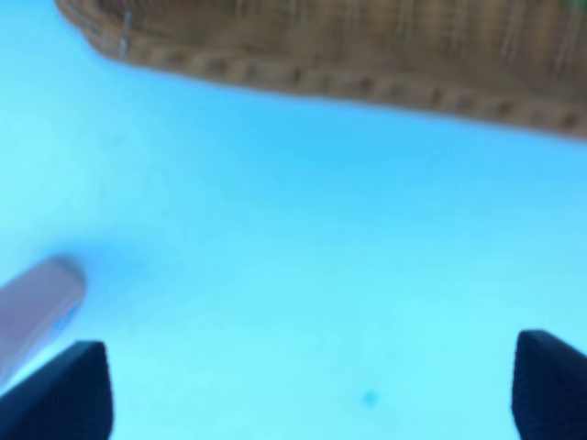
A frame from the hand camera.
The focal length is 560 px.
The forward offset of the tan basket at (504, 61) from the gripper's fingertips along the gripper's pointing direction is 15.6 cm.
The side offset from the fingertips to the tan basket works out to 9.5 cm to the right.
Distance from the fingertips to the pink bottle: 17.9 cm.
